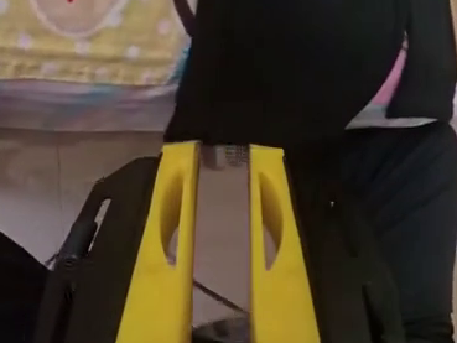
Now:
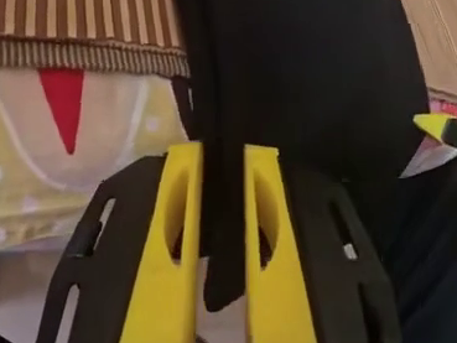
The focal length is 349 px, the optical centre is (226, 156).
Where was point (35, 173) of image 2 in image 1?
[35, 13]
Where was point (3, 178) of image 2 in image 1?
[7, 11]
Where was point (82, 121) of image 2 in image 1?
out of view
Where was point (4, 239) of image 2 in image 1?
out of view
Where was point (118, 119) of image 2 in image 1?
out of view
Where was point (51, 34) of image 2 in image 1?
out of view
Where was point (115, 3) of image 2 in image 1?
out of view
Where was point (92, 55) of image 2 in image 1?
out of view
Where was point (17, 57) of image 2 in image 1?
out of view
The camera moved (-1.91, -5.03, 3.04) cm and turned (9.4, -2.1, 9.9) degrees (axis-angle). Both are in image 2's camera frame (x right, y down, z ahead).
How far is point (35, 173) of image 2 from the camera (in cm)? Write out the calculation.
In image 1: (35, 13)
Lens distortion: too large to triangulate
Depth ~ 19.1 cm
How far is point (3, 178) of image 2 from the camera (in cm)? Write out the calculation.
In image 1: (7, 11)
Lens distortion: too large to triangulate
Depth ~ 18.0 cm
